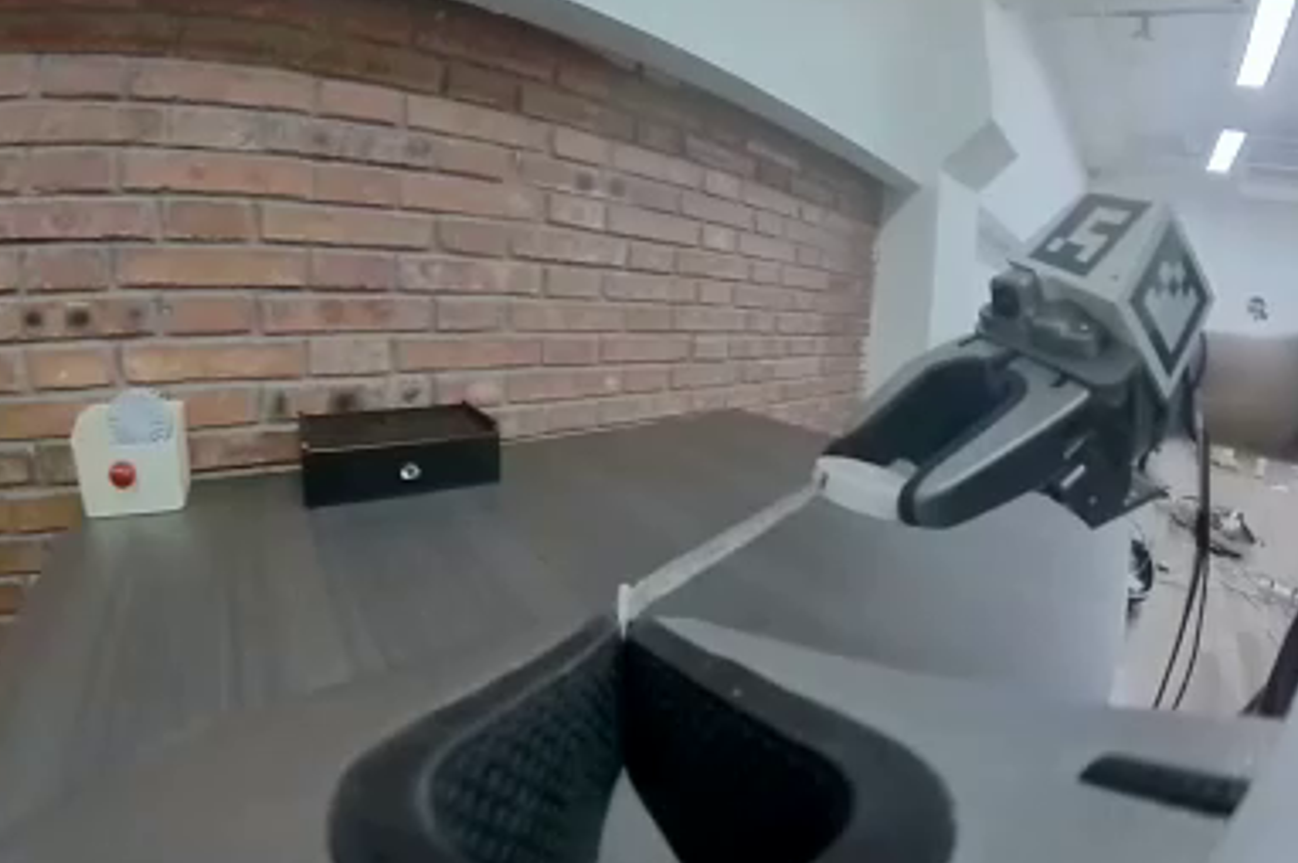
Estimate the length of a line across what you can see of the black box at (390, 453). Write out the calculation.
Real size ≈ 24.0 cm
Edge pixels: (300, 462), (496, 443)
Size in the image = sqrt((496 - 300)^2 + (462 - 443)^2) = 197 px
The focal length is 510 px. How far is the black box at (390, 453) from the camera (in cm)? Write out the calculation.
Distance = focal length * real size / size in the image = 510 * 24.0 / 197 = 62.1 cm
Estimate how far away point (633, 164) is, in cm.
92.8
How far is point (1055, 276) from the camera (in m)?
0.21
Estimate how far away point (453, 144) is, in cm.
71.4
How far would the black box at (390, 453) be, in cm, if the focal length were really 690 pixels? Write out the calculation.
Distance = focal length * real size / size in the image = 690 * 24.0 / 197 = 84.1 cm
